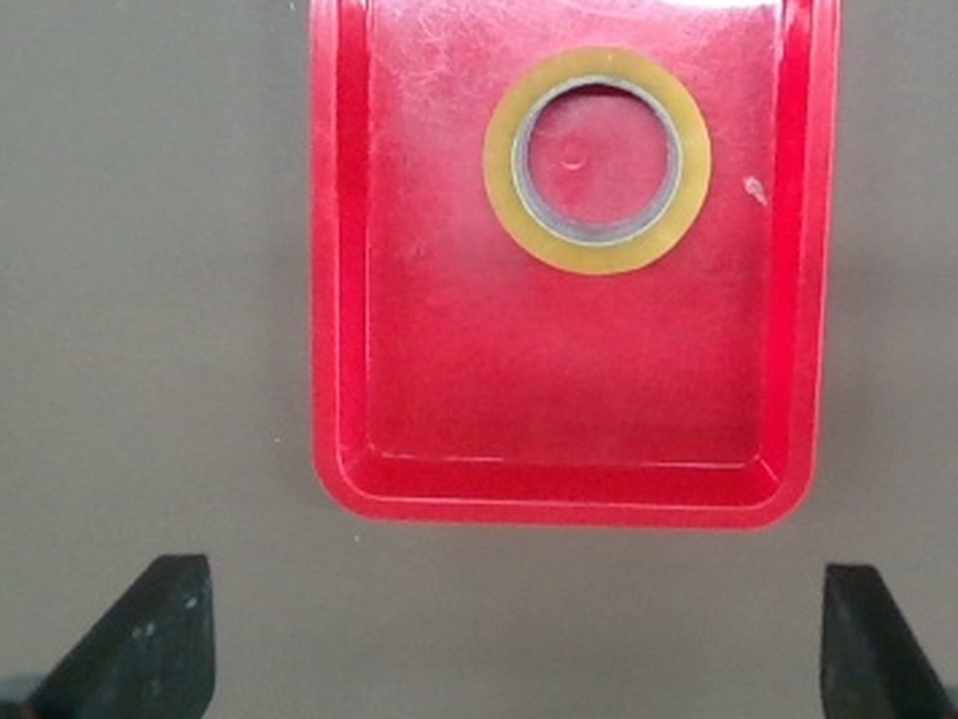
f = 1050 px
Operator: How far is the tape seen at (617, 246) from me, looking through this camera, in millimeters? Number only.
Robot: 510
Operator: i wonder if the tape seen at (617, 246) is wider than 50 millimeters
Yes or no?
Robot: yes
